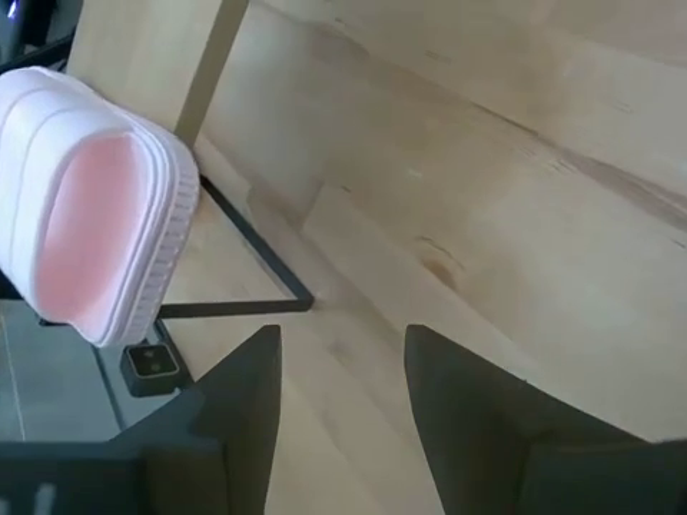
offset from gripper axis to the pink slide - 3.8 inches left, then 0.6 inches up
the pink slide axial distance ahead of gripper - 3.1 inches
